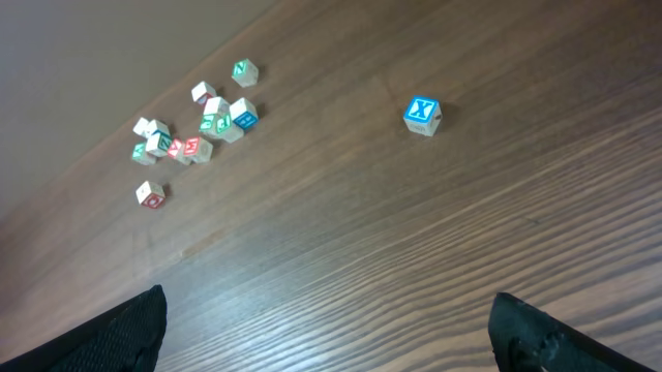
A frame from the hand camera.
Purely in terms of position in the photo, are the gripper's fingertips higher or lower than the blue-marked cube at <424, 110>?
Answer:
In the photo, the gripper's fingertips appear lower than the blue-marked cube at <424, 110>.
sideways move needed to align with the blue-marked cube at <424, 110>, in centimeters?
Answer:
Maybe 10.3cm to the right.
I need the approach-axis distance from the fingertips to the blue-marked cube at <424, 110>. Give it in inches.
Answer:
Something like 11.6in.
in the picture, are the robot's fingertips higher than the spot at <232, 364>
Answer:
Yes.
